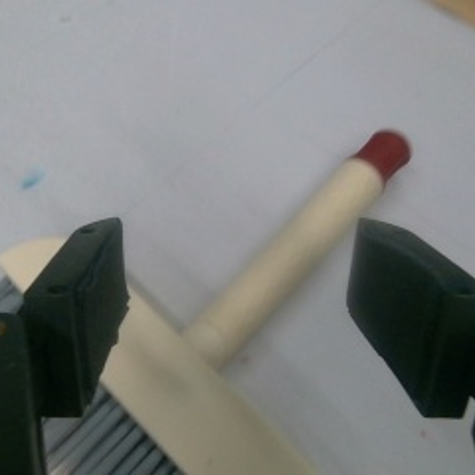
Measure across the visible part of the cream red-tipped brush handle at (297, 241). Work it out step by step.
Physical span ≈ 2.1 cm
Edge pixels: (282, 227), (318, 261)
Apparent span = √((318 - 282)² + (261 - 227)²) = 50 px
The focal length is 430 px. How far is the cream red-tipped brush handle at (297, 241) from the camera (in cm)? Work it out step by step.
Distance = focal length · physical span / apparent span = 430 · 2.1 / 50 = 18.1 cm
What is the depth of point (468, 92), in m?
0.252
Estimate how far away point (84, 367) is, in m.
0.072
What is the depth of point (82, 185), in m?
0.209
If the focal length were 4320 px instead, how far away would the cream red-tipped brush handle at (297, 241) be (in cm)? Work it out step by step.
Distance = focal length · physical span / apparent span = 4320 · 2.1 / 50 = 181.4 cm
